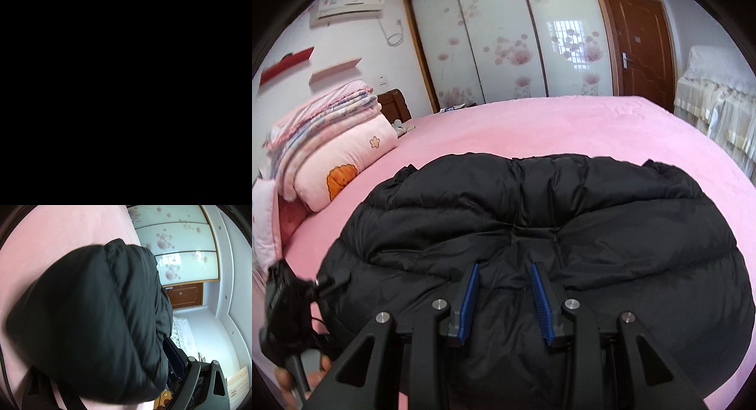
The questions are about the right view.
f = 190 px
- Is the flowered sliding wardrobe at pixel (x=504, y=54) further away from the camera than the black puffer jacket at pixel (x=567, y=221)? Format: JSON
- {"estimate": true}
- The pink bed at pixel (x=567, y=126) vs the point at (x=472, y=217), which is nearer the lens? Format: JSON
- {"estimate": "point at (x=472, y=217)"}
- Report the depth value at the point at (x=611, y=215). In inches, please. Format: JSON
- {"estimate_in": 5.4}
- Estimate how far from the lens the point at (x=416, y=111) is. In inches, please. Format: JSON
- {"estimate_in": 67.8}
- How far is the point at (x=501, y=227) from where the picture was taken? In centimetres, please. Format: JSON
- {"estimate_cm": 16.2}
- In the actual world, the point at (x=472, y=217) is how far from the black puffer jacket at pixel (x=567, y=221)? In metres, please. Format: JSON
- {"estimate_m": 0.080}
